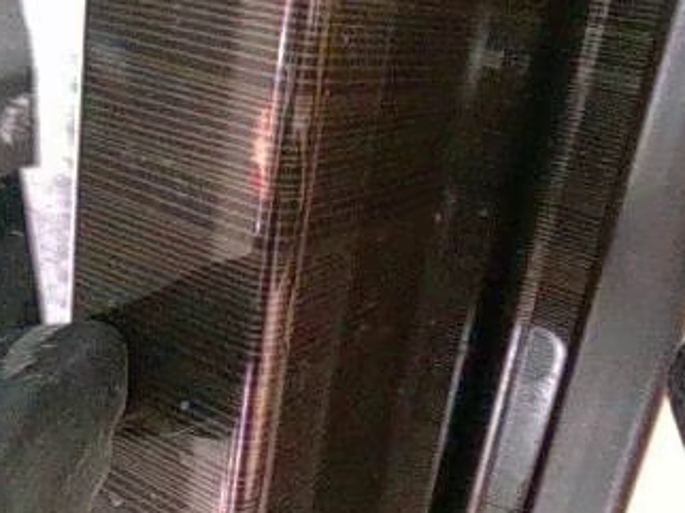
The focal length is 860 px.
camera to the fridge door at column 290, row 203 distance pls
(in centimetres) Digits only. 8.6
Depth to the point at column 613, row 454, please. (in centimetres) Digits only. 11.9
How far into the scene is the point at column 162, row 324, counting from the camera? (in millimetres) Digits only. 96
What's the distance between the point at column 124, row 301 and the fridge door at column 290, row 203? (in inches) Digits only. 1.0
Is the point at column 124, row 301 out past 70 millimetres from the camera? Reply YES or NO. YES
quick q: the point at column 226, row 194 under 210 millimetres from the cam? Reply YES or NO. YES
